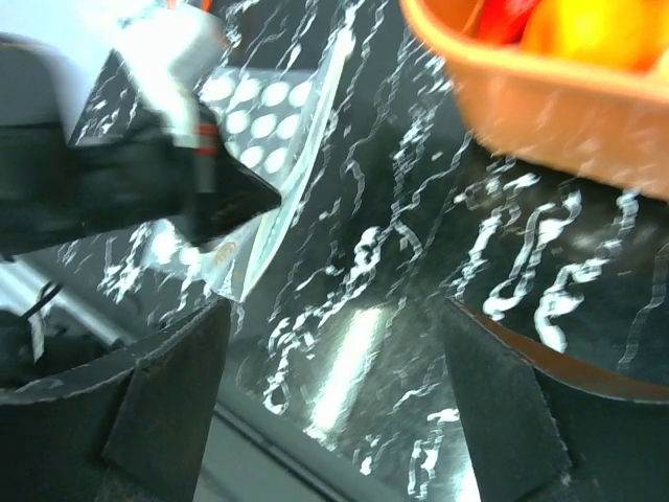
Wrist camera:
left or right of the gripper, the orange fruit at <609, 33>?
right

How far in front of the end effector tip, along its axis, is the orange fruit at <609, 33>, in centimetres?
16 centimeters

